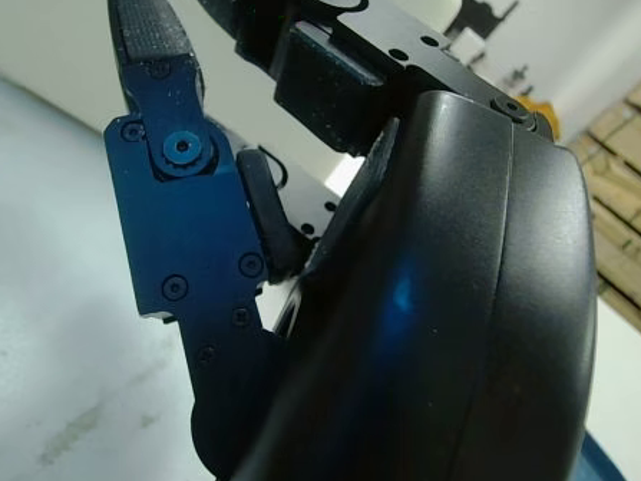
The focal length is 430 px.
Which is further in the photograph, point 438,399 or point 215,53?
point 215,53

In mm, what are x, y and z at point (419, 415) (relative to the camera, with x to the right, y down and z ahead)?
(12, 21, 55)

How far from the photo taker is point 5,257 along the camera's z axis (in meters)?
0.164

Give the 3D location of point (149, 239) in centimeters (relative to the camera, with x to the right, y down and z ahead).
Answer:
(-3.0, 0.0, 7.4)

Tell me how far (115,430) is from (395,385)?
0.132 m

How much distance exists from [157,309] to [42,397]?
0.340 feet

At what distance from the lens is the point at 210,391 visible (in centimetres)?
7.3

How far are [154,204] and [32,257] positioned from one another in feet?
0.433

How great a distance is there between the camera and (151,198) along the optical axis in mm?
74

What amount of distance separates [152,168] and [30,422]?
0.112m

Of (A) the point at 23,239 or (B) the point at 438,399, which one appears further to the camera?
(A) the point at 23,239

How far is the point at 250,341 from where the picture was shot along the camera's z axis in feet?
0.244

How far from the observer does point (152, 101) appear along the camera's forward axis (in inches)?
3.00

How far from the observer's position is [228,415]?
72 mm

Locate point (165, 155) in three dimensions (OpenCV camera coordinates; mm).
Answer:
(-28, -15, 75)

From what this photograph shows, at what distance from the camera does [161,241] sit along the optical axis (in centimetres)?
7.4

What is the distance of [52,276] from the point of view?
0.171m

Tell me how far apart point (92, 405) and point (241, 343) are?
10.8cm

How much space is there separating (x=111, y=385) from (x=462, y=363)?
14.3 centimetres

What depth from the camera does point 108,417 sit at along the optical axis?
0.497ft

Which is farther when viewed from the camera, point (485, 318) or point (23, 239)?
point (23, 239)
